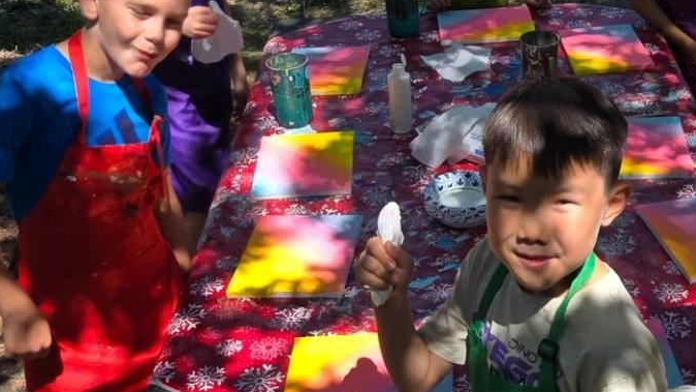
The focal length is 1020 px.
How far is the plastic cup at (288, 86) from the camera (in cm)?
344.9
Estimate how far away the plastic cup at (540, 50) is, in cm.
336.3
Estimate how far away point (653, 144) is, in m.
3.275
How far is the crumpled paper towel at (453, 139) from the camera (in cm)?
323.6
